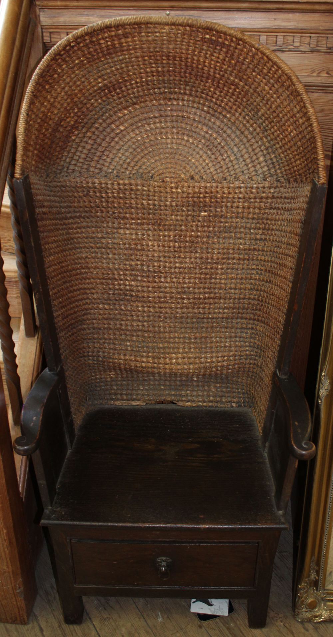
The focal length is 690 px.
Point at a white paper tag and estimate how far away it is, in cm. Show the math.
Position in the image: (210, 606)
Endpoints: (191, 606), (228, 607)
Apparent size = √((228 − 191)² + (607 − 606)²) = 37 px
Actual size ≈ 9.0 cm
Depth = focal length × actual size ÷ apparent size = 690 × 9.0 ÷ 37 = 167.8 cm
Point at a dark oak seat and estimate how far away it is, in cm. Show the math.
Position in the image: (167, 470)
Endpoints: (62, 470), (268, 470)
Apparent size = 268 − 62 = 206 px
Actual size ≈ 47.4 cm
Depth = focal length × actual size ÷ apparent size = 690 × 47.4 ÷ 206 = 158.8 cm
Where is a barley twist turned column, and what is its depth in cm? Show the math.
Position in the image: (20, 254)
Endpoints: (14, 139), (30, 334)
Apparent size = √((30 − 14)² + (334 − 139)²) = 196 px
Actual size ≈ 48.1 cm
Depth = focal length × actual size ÷ apparent size = 690 × 48.1 ÷ 196 = 169.3 cm
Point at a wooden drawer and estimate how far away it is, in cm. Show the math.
Position in the image: (180, 565)
Endpoints: (73, 562), (255, 565)
Apparent size = √((255 − 73)² + (565 − 562)²) = 182 px
Actual size ≈ 40.4 cm
Depth = focal length × actual size ÷ apparent size = 690 × 40.4 ÷ 182 = 153.2 cm
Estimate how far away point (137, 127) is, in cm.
161.6
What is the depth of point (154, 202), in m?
1.648
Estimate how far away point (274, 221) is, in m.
1.617
